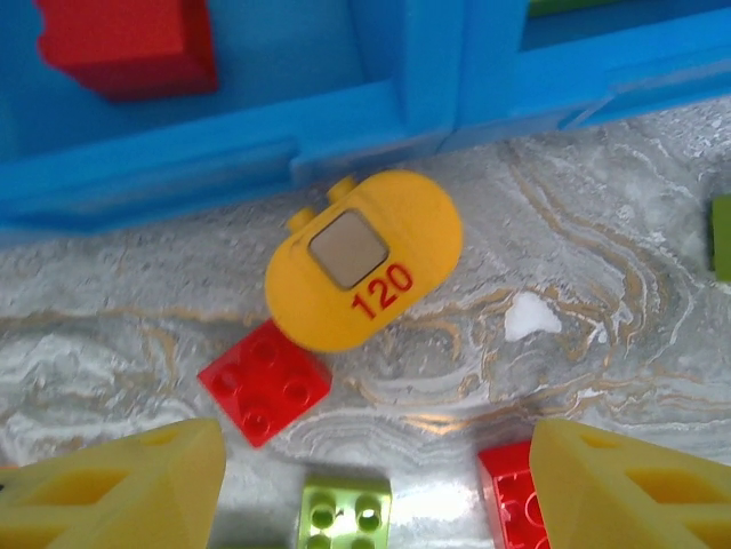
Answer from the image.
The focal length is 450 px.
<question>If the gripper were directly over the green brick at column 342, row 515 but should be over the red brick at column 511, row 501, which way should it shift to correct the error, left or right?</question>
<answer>Right.</answer>
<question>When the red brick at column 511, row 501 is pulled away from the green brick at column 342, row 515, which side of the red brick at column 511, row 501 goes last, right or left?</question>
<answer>Left.</answer>
